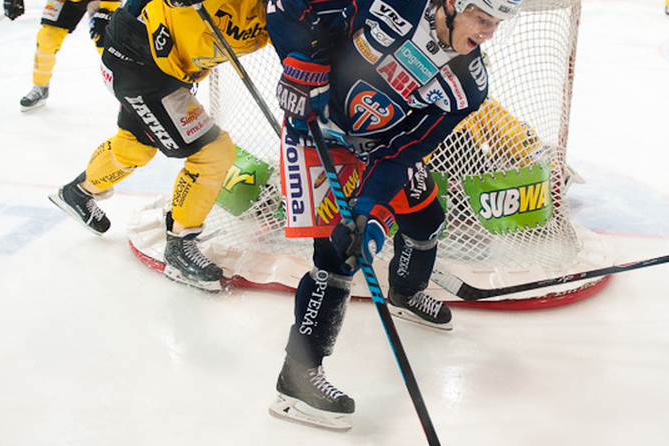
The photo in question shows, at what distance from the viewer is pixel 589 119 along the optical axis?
16.2 ft

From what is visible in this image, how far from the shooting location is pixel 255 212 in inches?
130

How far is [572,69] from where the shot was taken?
2.99 meters

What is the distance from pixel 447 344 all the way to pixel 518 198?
30.8 inches

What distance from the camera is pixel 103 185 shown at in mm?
3023

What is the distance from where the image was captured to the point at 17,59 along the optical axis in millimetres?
6354

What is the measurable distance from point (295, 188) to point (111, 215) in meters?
1.65

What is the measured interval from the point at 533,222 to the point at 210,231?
1.38 meters

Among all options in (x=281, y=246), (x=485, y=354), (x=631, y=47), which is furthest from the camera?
(x=631, y=47)

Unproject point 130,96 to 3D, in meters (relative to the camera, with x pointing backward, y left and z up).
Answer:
(-2.64, 0.71, 0.45)

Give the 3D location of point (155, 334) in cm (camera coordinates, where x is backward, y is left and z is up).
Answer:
(-257, 60, -37)

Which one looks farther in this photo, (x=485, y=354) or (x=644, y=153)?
(x=644, y=153)

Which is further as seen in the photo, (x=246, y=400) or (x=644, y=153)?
(x=644, y=153)

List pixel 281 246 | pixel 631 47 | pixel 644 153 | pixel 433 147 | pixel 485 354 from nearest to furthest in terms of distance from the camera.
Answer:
1. pixel 433 147
2. pixel 485 354
3. pixel 281 246
4. pixel 644 153
5. pixel 631 47

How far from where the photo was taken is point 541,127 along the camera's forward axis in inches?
129

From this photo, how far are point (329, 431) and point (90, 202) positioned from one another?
1.55m

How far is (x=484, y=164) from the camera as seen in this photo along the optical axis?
10.2 feet

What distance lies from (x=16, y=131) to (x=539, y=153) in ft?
10.4

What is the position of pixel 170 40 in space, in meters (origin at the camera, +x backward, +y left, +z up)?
(-2.55, 0.56, 0.63)

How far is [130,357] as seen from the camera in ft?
8.02

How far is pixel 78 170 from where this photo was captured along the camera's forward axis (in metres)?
4.06

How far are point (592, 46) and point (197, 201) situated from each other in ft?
18.5
